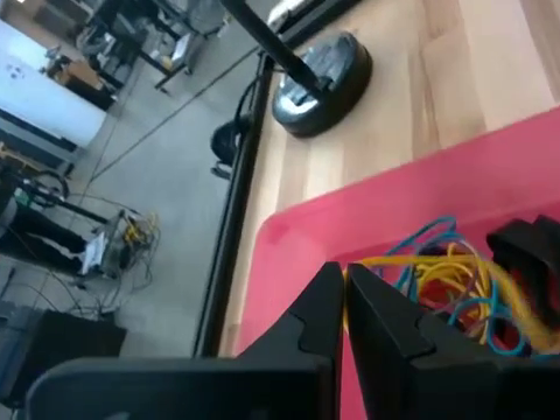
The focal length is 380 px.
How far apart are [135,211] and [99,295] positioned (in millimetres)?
726

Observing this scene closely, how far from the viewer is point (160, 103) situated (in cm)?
422.8

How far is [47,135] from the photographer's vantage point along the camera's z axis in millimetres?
5074

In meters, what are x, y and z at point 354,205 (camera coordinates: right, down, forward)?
(0.050, -0.003, 0.253)

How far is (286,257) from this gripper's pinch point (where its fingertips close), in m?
0.188

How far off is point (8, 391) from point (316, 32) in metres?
2.403

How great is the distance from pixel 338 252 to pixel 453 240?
11.4 cm

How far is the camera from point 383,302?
78 mm

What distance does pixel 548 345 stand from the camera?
6.27 inches

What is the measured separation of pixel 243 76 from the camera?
299.6 cm

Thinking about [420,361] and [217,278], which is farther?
[217,278]

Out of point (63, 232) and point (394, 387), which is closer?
point (394, 387)

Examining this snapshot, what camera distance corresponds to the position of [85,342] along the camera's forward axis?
230.6cm

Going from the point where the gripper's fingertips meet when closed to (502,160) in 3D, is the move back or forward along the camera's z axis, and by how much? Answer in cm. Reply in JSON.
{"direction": "forward", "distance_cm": 8.3}

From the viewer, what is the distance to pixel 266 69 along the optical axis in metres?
0.539

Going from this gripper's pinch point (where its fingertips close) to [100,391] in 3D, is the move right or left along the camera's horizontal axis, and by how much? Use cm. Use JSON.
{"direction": "left", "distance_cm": 3.6}

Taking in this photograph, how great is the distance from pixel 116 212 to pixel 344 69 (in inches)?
137.34

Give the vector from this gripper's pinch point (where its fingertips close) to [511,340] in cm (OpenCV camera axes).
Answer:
(8.9, 4.1, 5.9)

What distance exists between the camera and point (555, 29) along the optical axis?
254 millimetres

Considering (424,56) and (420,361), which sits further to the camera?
(424,56)

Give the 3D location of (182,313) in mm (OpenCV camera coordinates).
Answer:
(-528, 565, 2107)

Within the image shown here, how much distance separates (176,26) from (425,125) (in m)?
4.376

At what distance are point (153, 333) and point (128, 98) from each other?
409.2 cm

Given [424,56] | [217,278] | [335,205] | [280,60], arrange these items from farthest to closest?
[280,60] > [217,278] > [424,56] > [335,205]

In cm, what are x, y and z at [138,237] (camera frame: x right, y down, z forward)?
(-107.0, 20.9, 295.9)

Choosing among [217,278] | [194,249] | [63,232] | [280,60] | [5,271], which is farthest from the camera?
[5,271]

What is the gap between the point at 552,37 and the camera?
25.4 cm
